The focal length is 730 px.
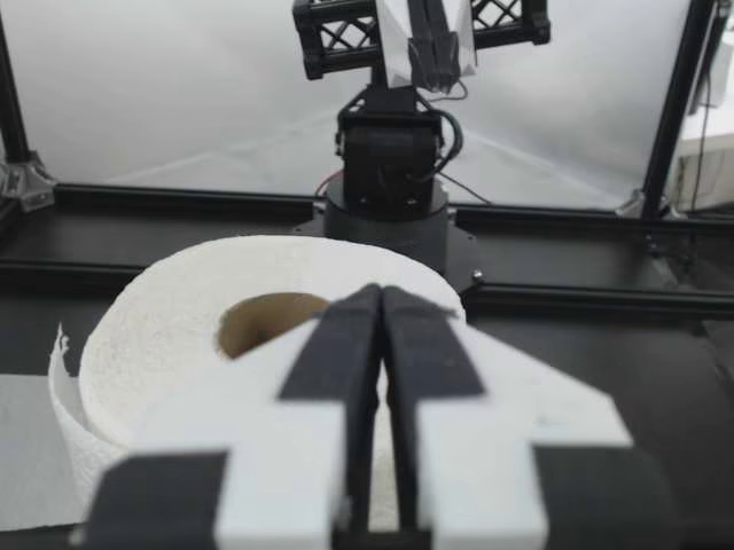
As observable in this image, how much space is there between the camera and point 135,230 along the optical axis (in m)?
0.79

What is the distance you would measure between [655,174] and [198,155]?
53.4 centimetres

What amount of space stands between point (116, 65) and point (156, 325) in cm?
64.9

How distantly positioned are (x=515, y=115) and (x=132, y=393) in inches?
28.81

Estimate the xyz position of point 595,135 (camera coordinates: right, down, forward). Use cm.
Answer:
(24.4, -16.0, 86.6)

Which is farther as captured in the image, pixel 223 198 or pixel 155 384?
pixel 223 198

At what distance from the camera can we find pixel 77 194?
0.83m

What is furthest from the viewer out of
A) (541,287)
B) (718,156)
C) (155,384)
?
(718,156)

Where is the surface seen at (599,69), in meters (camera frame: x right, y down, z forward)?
(0.236, -0.227, 0.821)

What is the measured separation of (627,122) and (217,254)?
677 mm

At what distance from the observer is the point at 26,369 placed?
0.60 metres

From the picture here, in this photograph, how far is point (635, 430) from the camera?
578mm

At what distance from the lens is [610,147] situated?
34.19 inches

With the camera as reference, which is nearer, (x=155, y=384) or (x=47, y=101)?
(x=155, y=384)

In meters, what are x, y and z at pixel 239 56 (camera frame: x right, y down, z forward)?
(-0.167, -0.238, 0.812)

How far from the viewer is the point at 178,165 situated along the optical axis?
2.881 feet

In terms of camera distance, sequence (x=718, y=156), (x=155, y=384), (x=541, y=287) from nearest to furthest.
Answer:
(x=155, y=384), (x=541, y=287), (x=718, y=156)

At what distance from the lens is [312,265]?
28.5cm

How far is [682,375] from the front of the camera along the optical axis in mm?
635

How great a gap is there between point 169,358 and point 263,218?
600mm

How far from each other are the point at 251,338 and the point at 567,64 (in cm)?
66.8

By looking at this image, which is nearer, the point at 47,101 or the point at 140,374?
the point at 140,374

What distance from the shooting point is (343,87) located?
0.85 m
